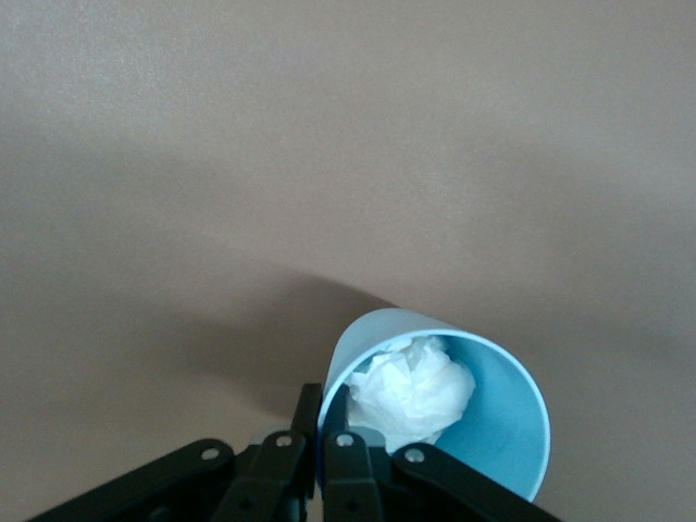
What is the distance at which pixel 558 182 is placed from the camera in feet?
0.696

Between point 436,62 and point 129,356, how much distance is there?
8.07 inches

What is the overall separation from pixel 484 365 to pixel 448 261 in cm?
5.9

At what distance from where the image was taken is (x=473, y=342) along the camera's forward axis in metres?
0.177

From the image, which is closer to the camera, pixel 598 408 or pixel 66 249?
pixel 66 249

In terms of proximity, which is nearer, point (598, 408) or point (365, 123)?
point (365, 123)

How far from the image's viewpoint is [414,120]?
7.88 inches

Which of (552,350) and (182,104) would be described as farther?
(552,350)

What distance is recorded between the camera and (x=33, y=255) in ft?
0.636

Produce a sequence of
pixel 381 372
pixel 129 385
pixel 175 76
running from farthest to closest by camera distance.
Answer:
pixel 129 385, pixel 175 76, pixel 381 372

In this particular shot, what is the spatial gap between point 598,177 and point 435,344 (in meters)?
0.125

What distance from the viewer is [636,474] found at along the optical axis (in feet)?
0.816

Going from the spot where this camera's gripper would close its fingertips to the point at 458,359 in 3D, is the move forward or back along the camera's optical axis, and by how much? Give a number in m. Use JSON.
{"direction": "forward", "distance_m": 0.028}

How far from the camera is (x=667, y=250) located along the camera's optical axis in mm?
225

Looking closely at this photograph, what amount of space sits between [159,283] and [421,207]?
132 mm

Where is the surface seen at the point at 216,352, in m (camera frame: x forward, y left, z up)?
(0.211, 0.068, -0.044)

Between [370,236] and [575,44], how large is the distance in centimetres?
13.5

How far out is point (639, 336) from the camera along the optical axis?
0.763 ft

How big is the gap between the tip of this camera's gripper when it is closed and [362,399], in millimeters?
18

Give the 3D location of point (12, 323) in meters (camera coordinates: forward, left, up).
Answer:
(0.199, 0.161, -0.028)

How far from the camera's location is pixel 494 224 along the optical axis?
21.3 cm

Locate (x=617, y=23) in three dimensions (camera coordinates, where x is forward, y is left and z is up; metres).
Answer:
(0.201, -0.128, 0.116)

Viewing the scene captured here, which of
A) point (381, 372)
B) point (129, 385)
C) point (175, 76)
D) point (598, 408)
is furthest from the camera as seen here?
point (598, 408)

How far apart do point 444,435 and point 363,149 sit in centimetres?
13.8

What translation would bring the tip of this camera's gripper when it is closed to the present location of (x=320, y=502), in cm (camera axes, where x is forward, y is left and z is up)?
(6.6, 0.7, -6.8)

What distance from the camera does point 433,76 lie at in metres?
0.197

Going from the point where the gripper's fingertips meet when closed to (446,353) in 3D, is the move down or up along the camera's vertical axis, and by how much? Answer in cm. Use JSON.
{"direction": "up", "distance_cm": 2.1}
